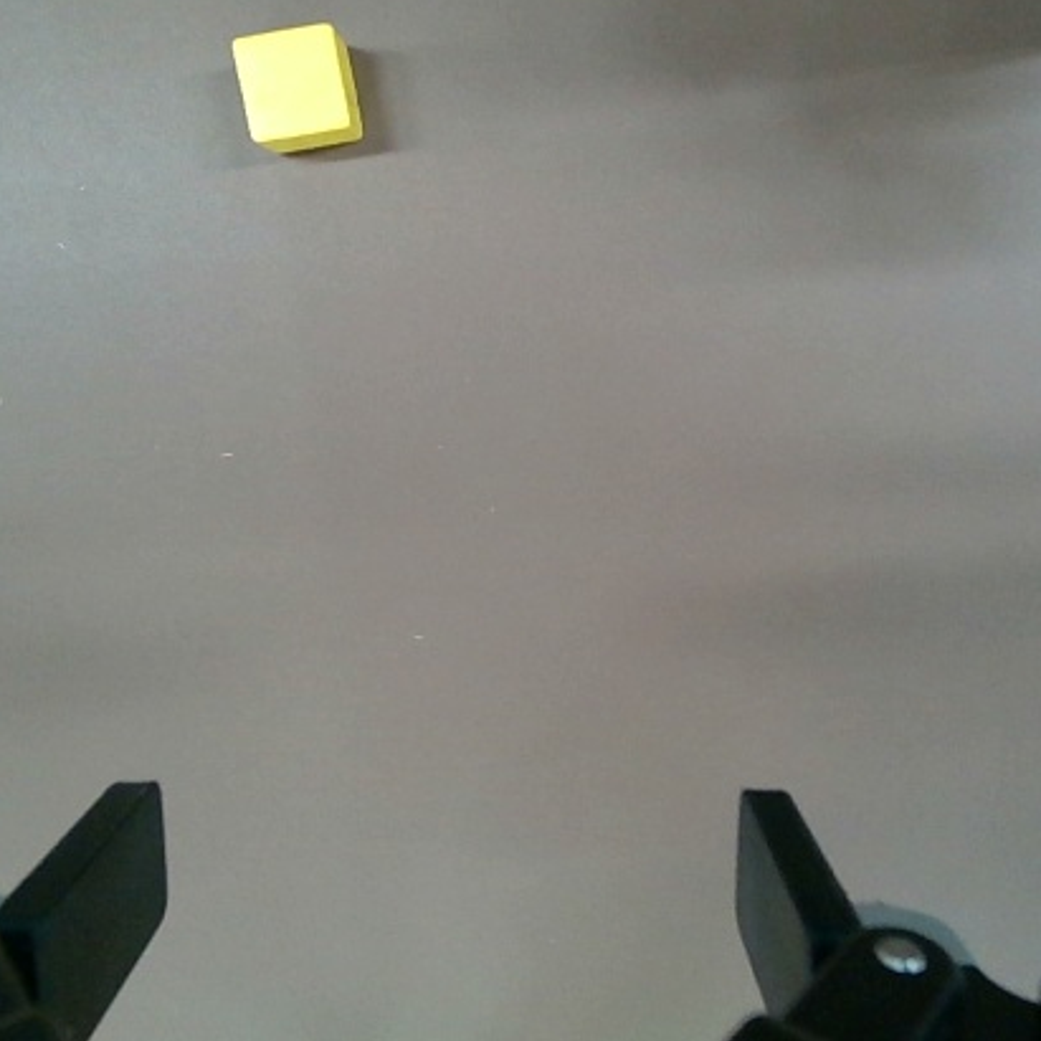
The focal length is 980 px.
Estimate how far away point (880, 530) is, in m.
0.564
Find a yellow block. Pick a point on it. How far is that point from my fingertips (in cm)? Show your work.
Where the fingertips would meet: at (461, 814), depth ≈ 16.4 cm
Yellow block: at (297, 79), depth ≈ 47.0 cm
Ahead = object depth - fingertip depth = 47.0 - 16.4 = 30.6 cm
Right of the fingertips ≈ -9.9 cm
Down from the fingertips ≈ -24.2 cm
Distance = √(ahead² + right² + down²) = √(30.6² + (-9.9)² + (-24.2)²) = 40.2 cm
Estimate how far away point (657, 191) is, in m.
0.529
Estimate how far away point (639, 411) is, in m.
0.552
